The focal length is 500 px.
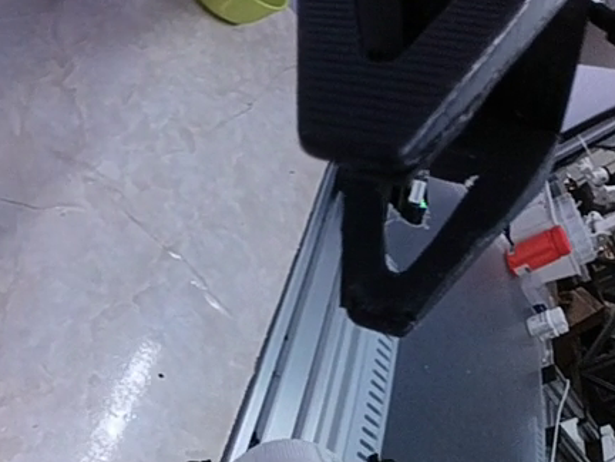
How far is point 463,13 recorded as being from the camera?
0.068 metres

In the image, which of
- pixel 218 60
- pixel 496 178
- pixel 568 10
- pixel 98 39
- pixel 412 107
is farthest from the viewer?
pixel 218 60

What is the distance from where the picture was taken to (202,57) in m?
0.414

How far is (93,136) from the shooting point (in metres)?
0.290

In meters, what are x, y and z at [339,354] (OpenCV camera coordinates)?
(0.025, 0.093, 0.372)

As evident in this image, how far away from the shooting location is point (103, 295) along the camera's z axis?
25.1 centimetres

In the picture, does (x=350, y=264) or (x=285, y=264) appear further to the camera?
(x=285, y=264)

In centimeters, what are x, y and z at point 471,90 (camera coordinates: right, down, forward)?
(2.3, -1.9, 6.5)

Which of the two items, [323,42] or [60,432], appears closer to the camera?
[323,42]

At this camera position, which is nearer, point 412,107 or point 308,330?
point 412,107

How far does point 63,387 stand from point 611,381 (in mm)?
3608

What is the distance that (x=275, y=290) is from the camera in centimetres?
35.6

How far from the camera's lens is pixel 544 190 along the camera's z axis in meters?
0.891

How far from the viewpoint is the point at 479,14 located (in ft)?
0.220

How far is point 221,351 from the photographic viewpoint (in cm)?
29.6

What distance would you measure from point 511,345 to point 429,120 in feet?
2.254

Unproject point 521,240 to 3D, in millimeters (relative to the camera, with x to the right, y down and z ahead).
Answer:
(374, 16, 825)

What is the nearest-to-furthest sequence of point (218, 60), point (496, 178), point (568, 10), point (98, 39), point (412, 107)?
point (412, 107)
point (568, 10)
point (496, 178)
point (98, 39)
point (218, 60)

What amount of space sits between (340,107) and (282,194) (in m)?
0.348

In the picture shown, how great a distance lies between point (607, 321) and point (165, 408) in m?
3.613

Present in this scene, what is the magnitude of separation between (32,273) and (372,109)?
219 mm

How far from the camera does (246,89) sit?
1.455 ft

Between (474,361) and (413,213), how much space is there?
0.615 feet
